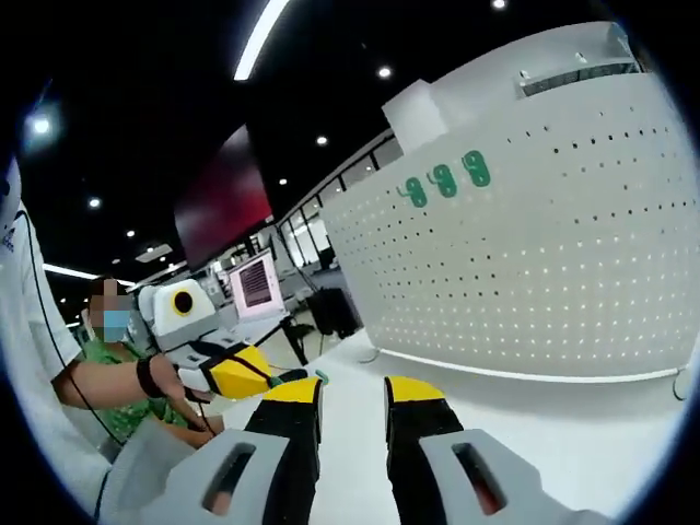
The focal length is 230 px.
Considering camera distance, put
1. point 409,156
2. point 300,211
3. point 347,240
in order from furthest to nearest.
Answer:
point 300,211 → point 347,240 → point 409,156

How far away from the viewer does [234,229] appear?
0.695 meters

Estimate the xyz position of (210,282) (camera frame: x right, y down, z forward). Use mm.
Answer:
(-3684, 303, 5138)

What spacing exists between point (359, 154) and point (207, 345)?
450.2 centimetres

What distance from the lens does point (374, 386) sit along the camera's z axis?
424 mm

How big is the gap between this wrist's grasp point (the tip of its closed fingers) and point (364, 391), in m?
0.345

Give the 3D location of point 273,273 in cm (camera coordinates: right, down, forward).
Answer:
(-28.5, 1.1, 79.3)

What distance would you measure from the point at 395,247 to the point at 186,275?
6086mm

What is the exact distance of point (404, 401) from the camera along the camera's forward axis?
81 millimetres

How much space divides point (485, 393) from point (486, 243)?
231 millimetres

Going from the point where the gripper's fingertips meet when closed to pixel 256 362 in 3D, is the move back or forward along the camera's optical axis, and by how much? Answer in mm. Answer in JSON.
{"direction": "forward", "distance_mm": 26}

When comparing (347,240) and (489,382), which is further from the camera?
(347,240)

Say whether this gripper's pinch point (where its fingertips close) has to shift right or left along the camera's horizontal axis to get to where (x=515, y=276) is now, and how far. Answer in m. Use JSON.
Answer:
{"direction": "right", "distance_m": 0.194}

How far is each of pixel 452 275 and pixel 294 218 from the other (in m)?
6.278

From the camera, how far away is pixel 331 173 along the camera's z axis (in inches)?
189.08

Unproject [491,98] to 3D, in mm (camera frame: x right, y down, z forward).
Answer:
(1496, -1871, 1651)

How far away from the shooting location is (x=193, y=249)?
818 millimetres

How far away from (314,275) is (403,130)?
87.58 inches

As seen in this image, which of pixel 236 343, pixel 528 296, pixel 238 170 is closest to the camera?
pixel 236 343

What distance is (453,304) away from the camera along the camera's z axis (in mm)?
338

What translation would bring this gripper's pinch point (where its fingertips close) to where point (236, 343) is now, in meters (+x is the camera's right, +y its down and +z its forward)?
(-0.120, 0.013, 0.060)

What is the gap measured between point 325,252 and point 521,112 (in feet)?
9.857

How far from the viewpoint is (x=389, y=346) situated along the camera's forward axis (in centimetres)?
51.3

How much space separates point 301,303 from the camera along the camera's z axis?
4867 mm

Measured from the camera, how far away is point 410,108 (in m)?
2.225

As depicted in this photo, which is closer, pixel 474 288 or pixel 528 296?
pixel 528 296

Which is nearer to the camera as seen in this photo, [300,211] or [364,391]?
[364,391]
